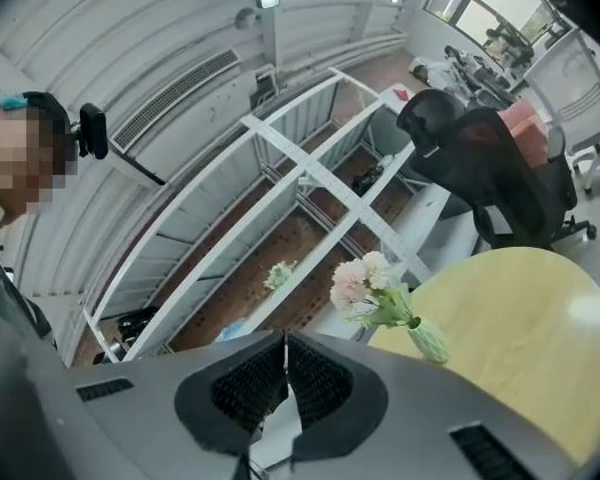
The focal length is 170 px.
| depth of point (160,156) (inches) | 46 |
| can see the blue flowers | no |
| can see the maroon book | no |
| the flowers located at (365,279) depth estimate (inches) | 11 |
